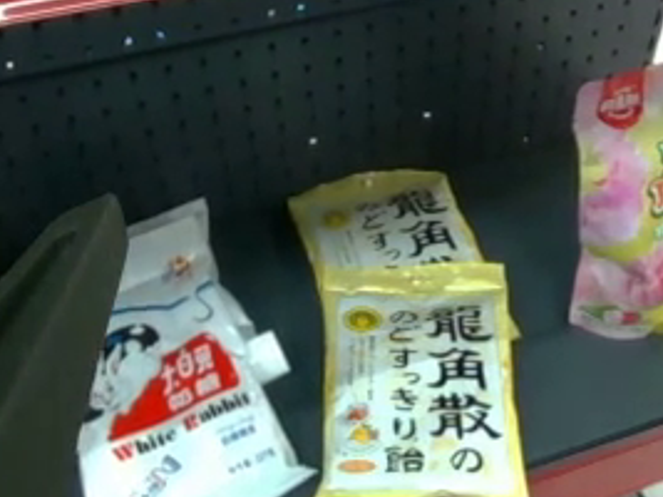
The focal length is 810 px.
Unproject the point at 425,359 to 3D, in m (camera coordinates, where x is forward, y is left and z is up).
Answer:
(0.551, -0.065, -0.076)

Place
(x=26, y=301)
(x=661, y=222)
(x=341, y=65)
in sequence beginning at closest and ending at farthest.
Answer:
(x=26, y=301)
(x=661, y=222)
(x=341, y=65)

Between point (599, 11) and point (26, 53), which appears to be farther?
point (599, 11)

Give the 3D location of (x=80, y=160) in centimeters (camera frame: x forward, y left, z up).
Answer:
(60.8, 18.2, 6.4)

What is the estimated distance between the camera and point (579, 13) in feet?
2.120

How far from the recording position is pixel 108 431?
50.9cm

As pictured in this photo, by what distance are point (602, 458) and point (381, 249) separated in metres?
0.222

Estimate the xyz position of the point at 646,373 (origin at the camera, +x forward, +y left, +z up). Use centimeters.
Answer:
(56.4, -22.5, -8.9)

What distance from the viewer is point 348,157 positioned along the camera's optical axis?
0.677m

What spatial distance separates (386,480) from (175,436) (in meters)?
0.134

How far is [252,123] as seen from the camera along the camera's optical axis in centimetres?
63.0

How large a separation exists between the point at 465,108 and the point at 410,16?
104 mm

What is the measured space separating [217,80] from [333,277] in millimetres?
167

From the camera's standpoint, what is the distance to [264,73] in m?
0.604

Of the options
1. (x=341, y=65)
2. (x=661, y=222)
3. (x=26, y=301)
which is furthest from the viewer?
(x=341, y=65)

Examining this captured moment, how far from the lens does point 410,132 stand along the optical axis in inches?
26.67

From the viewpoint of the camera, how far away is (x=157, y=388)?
527 millimetres

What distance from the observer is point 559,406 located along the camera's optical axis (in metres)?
0.551

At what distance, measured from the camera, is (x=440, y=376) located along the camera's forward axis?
541mm

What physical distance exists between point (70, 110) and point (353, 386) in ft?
0.900

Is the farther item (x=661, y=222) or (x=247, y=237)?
(x=247, y=237)

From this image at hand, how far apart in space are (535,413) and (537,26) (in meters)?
0.307
